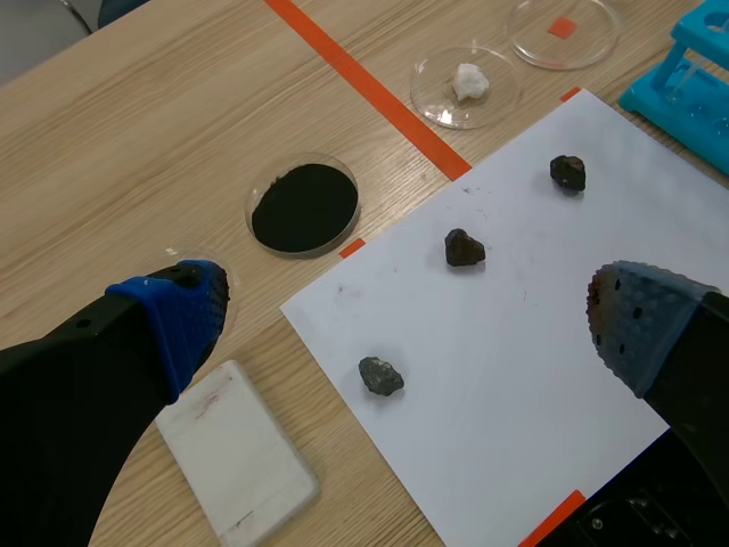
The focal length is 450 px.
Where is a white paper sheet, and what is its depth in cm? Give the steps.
Location: (509, 418)
Opposite edges: (455, 182), (644, 448)
Apparent span = √((644 - 455)² + (448 - 182)²) = 326 px
Physical span ≈ 21.3 cm
Distance = focal length × physical span / apparent span = 450 × 21.3 / 326 = 29.4 cm
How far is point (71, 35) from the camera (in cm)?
82.9
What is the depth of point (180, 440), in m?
0.28
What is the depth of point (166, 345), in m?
0.09
